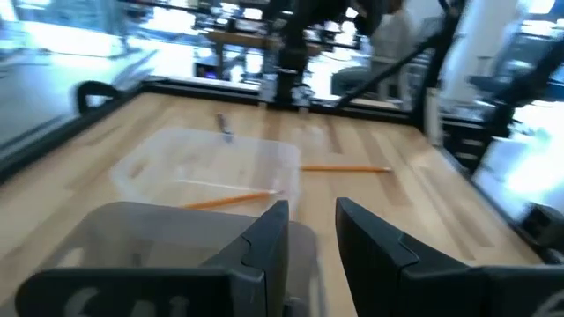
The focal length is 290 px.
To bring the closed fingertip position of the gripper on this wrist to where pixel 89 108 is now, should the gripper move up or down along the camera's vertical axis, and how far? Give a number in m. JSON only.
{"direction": "up", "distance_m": 0.127}

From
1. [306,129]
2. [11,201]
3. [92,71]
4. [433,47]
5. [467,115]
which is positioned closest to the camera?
[11,201]

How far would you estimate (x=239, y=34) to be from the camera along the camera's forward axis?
193.2cm

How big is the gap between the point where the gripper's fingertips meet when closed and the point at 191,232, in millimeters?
199

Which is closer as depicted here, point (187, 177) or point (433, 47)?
point (187, 177)

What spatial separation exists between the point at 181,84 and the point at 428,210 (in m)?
0.672

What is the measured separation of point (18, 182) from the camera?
377 millimetres

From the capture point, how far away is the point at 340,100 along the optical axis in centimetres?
78.8

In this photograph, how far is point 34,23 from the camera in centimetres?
377.1

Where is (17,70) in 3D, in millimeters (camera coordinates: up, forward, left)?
(960, 2978, 2814)

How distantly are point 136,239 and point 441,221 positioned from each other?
0.411 metres

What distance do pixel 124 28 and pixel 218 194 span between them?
14.706 ft

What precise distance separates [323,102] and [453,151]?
0.379 meters

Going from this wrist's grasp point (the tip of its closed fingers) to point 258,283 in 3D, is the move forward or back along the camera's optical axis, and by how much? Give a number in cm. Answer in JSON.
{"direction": "back", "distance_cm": 5.9}

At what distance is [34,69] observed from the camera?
3104mm

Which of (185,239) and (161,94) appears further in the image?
(161,94)

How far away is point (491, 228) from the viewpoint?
0.429m

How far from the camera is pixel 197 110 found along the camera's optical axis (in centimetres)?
67.8

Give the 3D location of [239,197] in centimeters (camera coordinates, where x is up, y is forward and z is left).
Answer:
(-5.1, 40.6, 6.4)

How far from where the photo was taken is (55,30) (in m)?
3.828

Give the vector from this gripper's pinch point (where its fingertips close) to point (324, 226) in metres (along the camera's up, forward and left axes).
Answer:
(-0.068, 0.275, -0.044)

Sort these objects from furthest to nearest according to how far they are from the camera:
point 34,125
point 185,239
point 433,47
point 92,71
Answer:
point 92,71 → point 34,125 → point 433,47 → point 185,239

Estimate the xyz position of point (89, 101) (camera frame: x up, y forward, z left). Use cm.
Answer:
(13.2, 61.9, 42.7)

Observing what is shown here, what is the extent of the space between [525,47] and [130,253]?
3824 mm

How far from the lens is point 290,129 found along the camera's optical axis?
0.652 m

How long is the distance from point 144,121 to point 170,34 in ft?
12.886

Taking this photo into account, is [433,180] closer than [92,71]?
Yes
